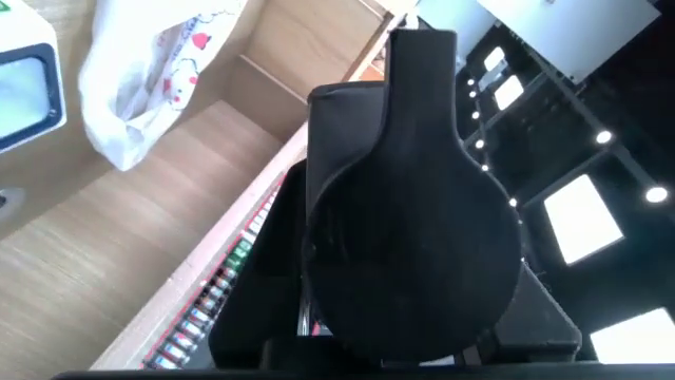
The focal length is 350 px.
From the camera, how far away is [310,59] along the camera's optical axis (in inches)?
33.25

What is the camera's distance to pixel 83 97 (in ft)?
1.329

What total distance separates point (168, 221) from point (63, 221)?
0.158 meters

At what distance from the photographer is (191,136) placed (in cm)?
80.3

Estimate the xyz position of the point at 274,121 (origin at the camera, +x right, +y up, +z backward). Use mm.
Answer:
(-167, 183, -929)

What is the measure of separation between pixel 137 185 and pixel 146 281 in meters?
0.195

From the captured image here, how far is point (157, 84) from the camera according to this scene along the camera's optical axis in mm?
568

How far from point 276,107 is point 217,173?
9.57 inches

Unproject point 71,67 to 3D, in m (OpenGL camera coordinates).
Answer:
(-0.315, 0.146, -0.403)

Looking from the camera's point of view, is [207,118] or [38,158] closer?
[38,158]

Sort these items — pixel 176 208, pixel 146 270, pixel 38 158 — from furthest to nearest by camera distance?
1. pixel 176 208
2. pixel 146 270
3. pixel 38 158

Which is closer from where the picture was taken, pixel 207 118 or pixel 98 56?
pixel 98 56

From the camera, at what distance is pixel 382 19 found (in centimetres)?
76.8

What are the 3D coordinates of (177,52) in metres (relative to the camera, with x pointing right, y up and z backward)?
(-0.251, 0.217, -0.539)

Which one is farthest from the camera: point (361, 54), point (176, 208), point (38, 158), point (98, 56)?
point (361, 54)

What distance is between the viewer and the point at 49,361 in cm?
44.8

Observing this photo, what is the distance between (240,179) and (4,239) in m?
0.422

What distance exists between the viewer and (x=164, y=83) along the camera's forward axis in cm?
56.7

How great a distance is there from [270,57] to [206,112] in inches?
8.49

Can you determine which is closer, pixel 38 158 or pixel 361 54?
pixel 38 158

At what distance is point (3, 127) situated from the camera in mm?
289

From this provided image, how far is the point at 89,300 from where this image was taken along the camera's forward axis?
50.9cm

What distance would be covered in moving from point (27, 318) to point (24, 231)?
0.132m
